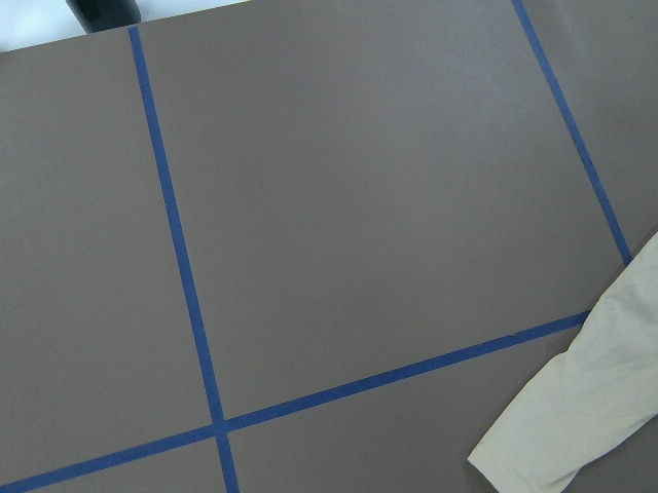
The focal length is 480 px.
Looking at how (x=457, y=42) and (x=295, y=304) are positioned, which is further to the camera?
(x=457, y=42)

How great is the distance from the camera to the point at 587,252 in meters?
0.452

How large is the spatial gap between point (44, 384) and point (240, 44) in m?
0.362

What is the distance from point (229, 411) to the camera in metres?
0.401

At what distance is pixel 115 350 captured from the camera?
407 mm

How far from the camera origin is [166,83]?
46.8cm

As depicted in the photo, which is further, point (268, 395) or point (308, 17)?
point (308, 17)

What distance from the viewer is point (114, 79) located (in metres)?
0.466

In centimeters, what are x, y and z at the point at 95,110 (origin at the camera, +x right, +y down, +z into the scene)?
(-22.5, -13.3, 45.8)

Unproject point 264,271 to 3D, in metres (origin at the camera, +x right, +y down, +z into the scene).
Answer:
(-0.058, 0.020, 0.430)

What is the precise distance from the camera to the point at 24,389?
39.6 cm

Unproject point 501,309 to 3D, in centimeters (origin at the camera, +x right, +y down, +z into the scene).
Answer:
(15.6, 5.5, 43.4)

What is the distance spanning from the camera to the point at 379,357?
418 millimetres

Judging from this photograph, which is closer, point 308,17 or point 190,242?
point 190,242

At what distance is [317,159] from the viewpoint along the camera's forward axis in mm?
459

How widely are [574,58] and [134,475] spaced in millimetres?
578

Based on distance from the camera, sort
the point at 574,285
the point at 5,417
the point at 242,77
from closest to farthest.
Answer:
the point at 5,417, the point at 574,285, the point at 242,77

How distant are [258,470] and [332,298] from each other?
15.5cm

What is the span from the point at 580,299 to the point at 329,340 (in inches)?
9.24

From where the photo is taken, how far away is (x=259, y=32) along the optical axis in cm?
48.7

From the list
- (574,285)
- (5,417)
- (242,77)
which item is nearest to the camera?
(5,417)

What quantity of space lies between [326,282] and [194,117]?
0.672 ft

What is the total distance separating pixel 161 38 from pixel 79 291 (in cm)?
26.1
